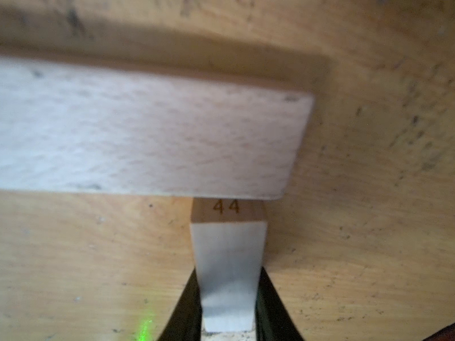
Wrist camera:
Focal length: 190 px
Measure the gap from the fingertips to the plank at 221,276. Answer in cm. No need to be exact. Say it as you would aloud.
=> Three centimetres
